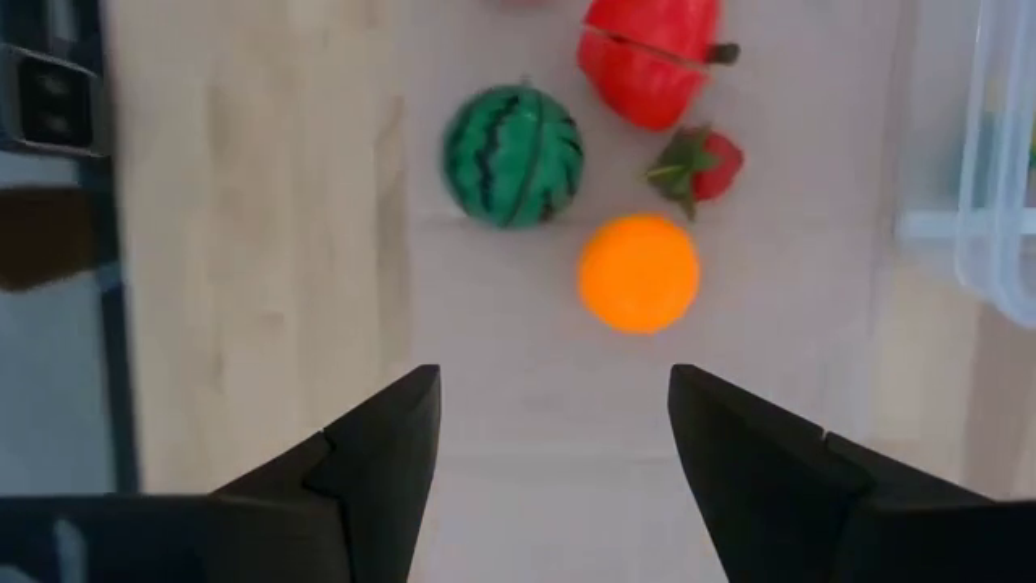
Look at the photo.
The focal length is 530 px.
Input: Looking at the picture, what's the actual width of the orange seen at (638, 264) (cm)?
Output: 5.2
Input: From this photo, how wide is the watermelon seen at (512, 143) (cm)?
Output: 5.7
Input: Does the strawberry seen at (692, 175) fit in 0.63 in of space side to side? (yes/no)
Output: No.
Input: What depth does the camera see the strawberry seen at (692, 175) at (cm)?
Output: 22.7
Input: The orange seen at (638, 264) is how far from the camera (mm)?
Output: 221
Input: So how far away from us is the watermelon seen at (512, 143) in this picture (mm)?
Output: 202
